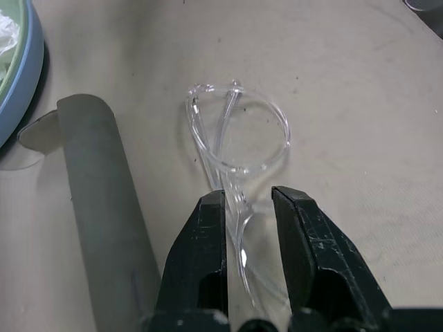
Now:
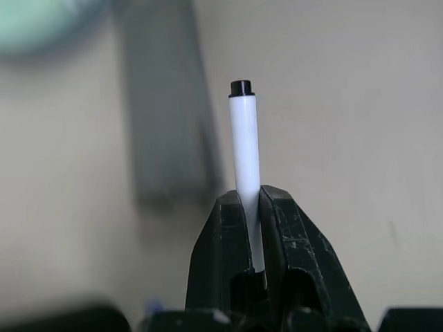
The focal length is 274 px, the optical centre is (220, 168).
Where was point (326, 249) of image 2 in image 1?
on the gripper
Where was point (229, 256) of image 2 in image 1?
on the gripper
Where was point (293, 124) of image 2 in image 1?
hidden
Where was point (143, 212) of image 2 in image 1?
out of view
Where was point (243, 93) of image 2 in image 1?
moved
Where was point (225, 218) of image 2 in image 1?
on the gripper
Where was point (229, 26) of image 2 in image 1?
[175, 132]
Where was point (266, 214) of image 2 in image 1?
on the gripper
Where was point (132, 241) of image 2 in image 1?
out of view
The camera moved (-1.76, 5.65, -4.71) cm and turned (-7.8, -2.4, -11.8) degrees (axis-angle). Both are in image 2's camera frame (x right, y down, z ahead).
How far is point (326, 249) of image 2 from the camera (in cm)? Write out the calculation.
Same point in image 1: it moves with the camera, so can't triangulate
Depth: about 6.6 cm
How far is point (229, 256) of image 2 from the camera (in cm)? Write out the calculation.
Same point in image 1: it moves with the camera, so can't triangulate
Depth: about 6.3 cm
